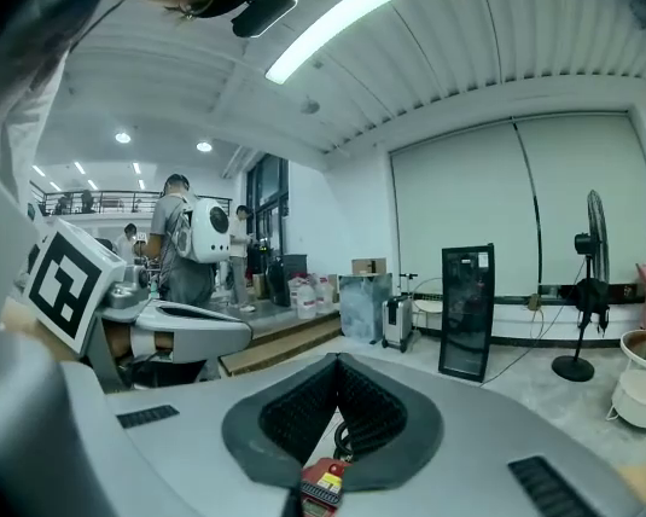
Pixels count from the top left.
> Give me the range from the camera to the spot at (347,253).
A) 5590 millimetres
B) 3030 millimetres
B) 3030 millimetres
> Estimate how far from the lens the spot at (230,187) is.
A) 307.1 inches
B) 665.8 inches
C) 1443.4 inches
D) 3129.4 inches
A) 307.1 inches
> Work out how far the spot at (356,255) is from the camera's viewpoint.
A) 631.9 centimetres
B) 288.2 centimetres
B) 288.2 centimetres
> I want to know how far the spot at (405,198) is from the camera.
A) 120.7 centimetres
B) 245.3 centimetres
B) 245.3 centimetres
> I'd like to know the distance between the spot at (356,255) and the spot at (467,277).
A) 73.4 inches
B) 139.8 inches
A) 73.4 inches
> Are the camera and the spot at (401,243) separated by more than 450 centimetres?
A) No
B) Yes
A) No
